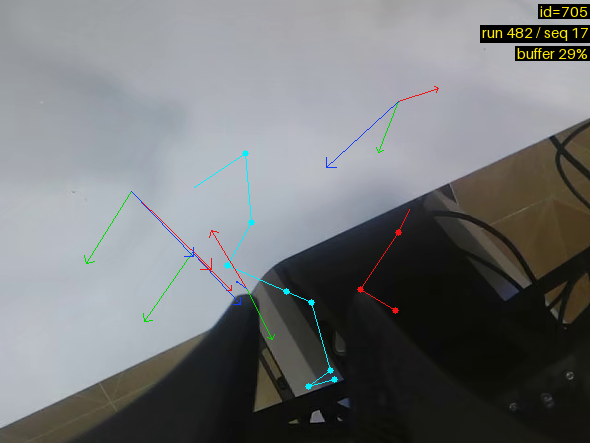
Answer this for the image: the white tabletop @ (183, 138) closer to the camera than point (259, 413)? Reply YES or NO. YES.
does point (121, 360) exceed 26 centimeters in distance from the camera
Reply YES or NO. YES.
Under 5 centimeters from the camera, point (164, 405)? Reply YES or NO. NO.
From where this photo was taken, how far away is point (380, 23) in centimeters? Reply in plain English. Point (380, 23) is at a depth of 31.2 centimeters.
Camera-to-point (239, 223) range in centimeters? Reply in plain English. The z-distance from the camera to point (239, 223) is 32.3 centimeters.
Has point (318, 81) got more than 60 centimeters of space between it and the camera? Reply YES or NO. NO.
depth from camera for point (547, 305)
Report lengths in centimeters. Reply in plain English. The z-distance from the camera to point (547, 305) is 51.4 centimeters.
